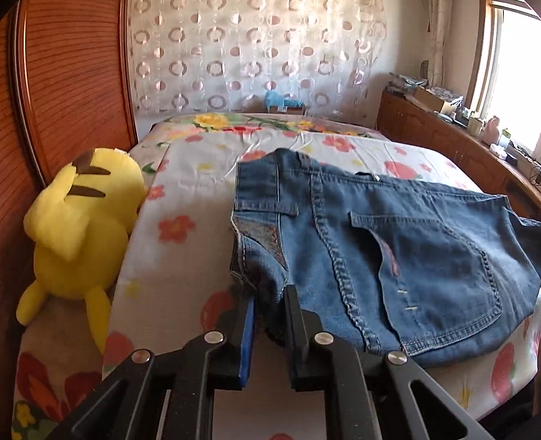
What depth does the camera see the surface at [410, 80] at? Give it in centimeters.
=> about 155.5 cm
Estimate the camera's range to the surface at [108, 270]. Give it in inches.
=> about 15.1 in
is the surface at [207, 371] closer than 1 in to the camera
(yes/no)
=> no
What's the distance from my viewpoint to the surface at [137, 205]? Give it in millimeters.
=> about 531 mm
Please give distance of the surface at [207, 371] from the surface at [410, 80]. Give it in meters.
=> about 2.311 m
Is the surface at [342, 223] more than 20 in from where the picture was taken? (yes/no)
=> no
